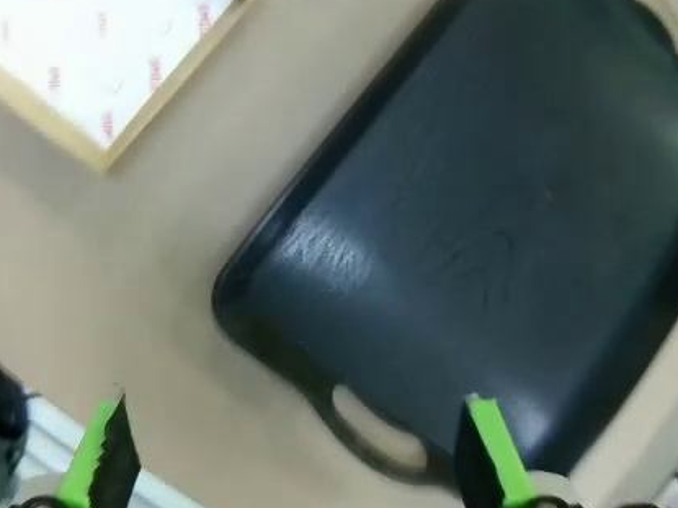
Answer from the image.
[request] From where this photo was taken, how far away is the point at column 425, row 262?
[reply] Roughly 14.5 inches
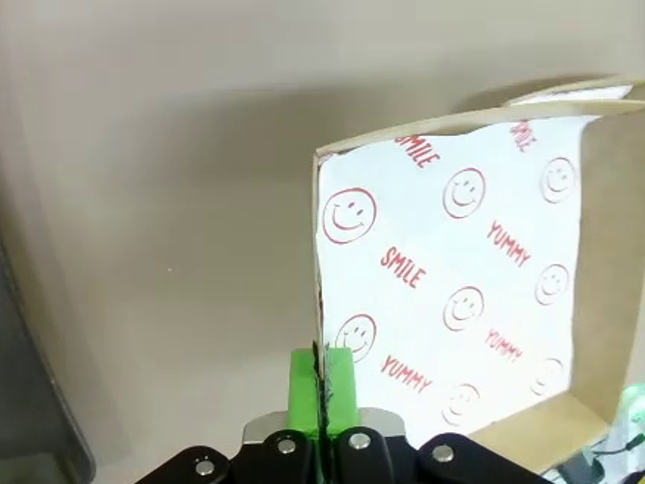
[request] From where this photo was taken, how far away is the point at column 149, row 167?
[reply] Roughly 10.4 inches
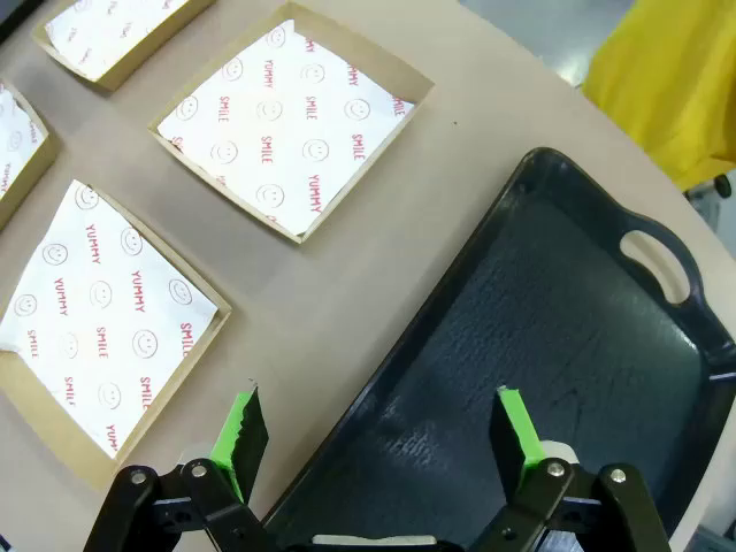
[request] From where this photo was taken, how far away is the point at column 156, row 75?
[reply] Roughly 10.4 inches
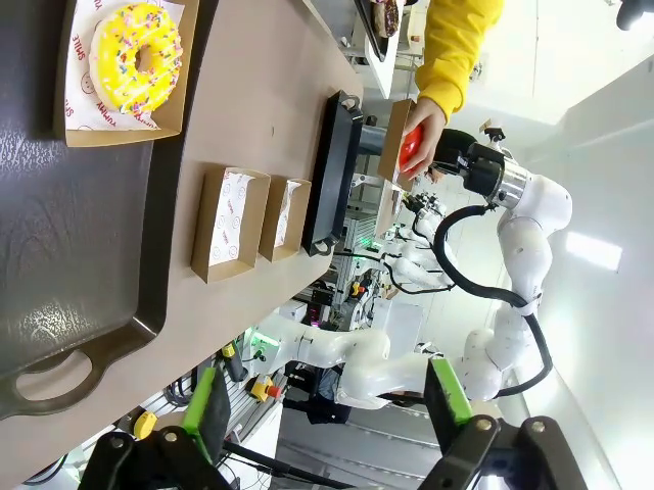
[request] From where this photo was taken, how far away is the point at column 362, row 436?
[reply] Roughly 141.4 inches
